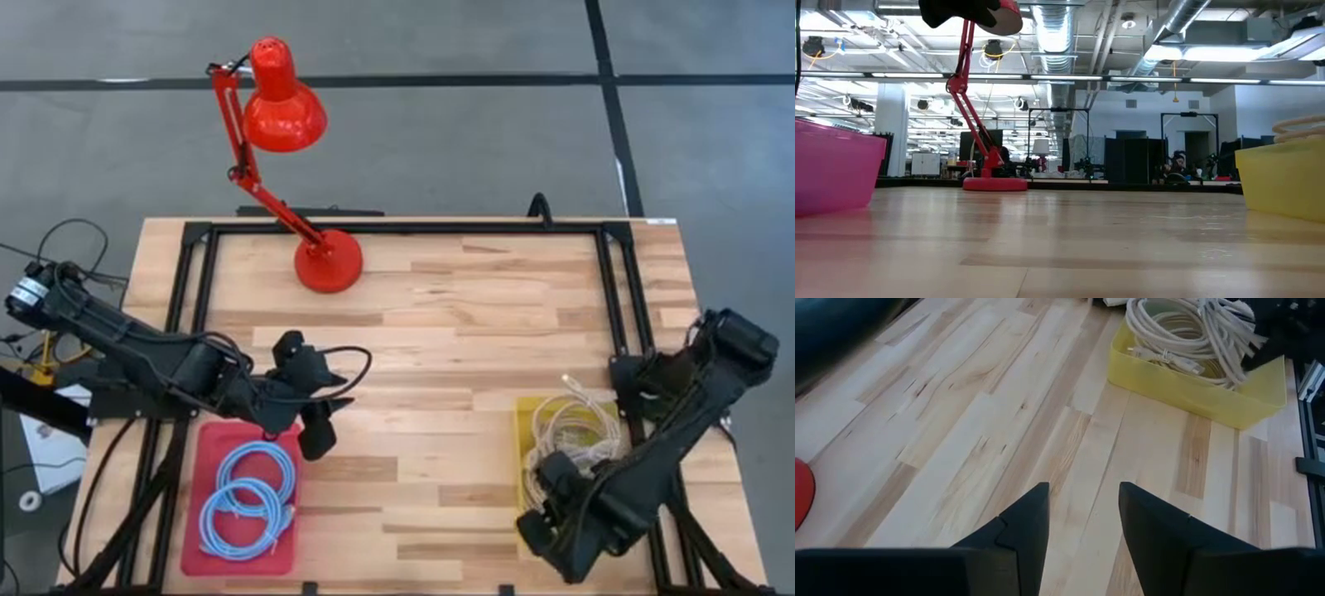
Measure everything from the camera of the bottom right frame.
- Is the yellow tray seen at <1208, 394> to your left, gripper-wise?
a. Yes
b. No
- b
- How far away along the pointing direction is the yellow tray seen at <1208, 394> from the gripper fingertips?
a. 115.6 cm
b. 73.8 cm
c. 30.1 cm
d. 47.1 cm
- c
